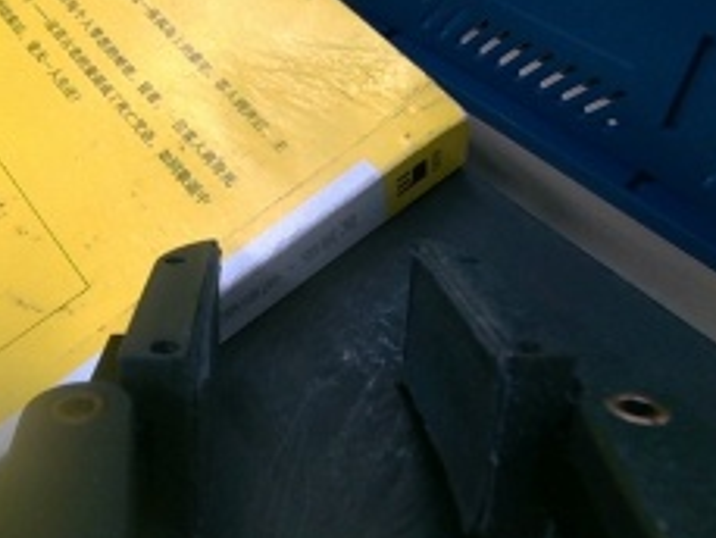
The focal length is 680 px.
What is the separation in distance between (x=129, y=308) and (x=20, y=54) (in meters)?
0.079

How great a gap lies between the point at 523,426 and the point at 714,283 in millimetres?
105

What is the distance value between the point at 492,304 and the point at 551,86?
103 millimetres

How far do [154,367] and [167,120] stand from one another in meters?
0.076

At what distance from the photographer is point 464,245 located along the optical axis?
15.6cm

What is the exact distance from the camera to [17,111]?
0.138m

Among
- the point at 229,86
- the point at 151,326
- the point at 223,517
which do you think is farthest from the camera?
the point at 229,86

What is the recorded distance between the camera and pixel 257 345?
13.4 cm

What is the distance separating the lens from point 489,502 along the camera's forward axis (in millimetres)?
80

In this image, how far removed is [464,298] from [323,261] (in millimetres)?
56

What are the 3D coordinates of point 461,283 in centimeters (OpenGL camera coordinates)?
(1.3, -0.2, -9.2)

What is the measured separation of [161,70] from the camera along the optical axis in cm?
14.1

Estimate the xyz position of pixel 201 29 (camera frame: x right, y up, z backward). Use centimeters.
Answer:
(-3.5, 5.3, -14.6)

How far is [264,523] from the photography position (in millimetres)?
110

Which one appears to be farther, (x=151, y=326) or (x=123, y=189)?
(x=123, y=189)

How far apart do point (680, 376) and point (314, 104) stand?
0.274ft

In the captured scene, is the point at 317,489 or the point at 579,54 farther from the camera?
the point at 579,54

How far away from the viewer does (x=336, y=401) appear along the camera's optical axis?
0.410 feet

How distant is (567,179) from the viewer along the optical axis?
0.178 m

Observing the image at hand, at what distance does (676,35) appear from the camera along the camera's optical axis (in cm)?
14.0

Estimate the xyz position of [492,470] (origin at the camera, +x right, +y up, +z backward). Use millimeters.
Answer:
(14, -22, -79)

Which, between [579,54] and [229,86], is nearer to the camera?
[229,86]

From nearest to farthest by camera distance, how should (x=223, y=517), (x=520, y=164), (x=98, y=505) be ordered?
(x=98, y=505), (x=223, y=517), (x=520, y=164)
